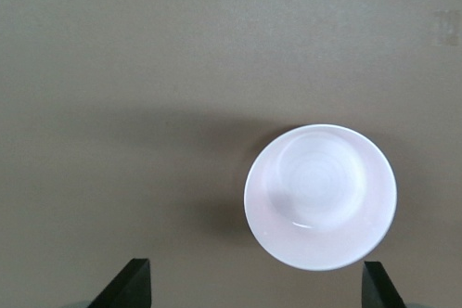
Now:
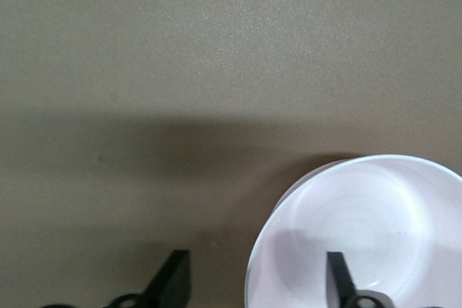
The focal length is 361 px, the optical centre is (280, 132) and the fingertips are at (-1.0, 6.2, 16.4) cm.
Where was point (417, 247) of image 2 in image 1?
[356, 186]
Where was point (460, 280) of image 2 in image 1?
[378, 206]
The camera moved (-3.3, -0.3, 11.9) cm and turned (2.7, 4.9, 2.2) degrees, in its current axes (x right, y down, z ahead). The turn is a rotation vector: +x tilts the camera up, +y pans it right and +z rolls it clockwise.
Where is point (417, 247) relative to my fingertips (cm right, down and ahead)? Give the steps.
Same point in image 1: (356, 186)
Lens distortion: small
Corrected for the turn = (356, 186) rotated by (-2.7, -4.9, -2.2) degrees = (327, 200)
Shift in x = 327 - 417 = -90 px
Pixels from centre = 327 - 280 = 47 px
Depth = (focal length * move right - pixels from centre * move ahead) / shift = (361 * (-3.3) - 47 * 11.9) / (-90) = (-1191.3 - 559.3) / (-90) = -1750.6 / (-90) = 19.5 cm
Right of the camera = (x - centre x) * depth / focal length = (417 - 280) * 19.5 / 361 = 7.4 cm
Down from the camera = (y - centre y) * depth / focal length = (247 - 132) * 19.5 / 361 = 6.2 cm
From the fingertips = (right, down, depth) - fingertips = (7.4, 6.2, 19.5) - (-1.0, 6.2, 16.4) = (8.4, 0.0, 3.1) cm
If I closed now, would that point be between the fingertips? no
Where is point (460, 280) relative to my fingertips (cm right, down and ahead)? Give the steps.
Same point in image 1: (378, 206)
Lens distortion: small
Corrected for the turn = (378, 206) rotated by (-2.7, -4.9, -2.2) degrees = (349, 219)
Shift in x = 349 - 460 = -111 px
Pixels from centre = 349 - 280 = 69 px
Depth = (focal length * move right - pixels from centre * move ahead) / shift = (361 * (-3.3) - 69 * 11.9) / (-111) = (-1191.3 - 821.1) / (-111) = -2012.4 / (-111) = 18.1 cm
Right of the camera: about 9.2 cm
Down from the camera: about 7.5 cm
From the fingertips = (right, down, depth) - fingertips = (9.2, 7.5, 18.1) - (-1.0, 6.2, 16.4) = (10.2, 1.3, 1.7) cm
If I closed now, would that point be between the fingertips? no
